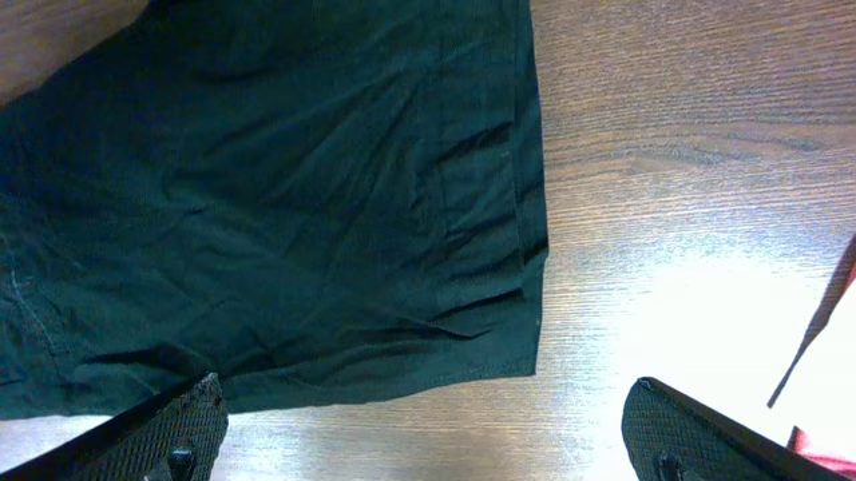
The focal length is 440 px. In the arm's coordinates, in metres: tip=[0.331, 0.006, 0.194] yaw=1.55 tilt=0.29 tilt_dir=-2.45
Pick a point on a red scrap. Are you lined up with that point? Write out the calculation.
Red scrap: at (845, 326)
Spot straight below the gripper: (484, 232)
Error right in the image ≈ 0.214 m
Error up in the image ≈ -0.049 m
Image right, in the arm's axes = (cos(yaw), sin(yaw)) = (cos(1.55), sin(1.55)) = (0.021, 1.000)
Image up, in the arm's axes = (-sin(yaw), cos(yaw)) = (-1.000, 0.021)
Move = error right × image right + error up × image up = 0.214 × (0.021, 1.000) + (-0.049) × (-1.000, 0.021) = (0.053, 0.213) m
New position = tip + move = (0.331, 0.006) + (0.053, 0.213) = (0.384, 0.219) m
Length of the move = √(0.053² + 0.213²) = 0.219 m
Lined up (within 0.02 m)? 0.219 ≥ 0.02, so no
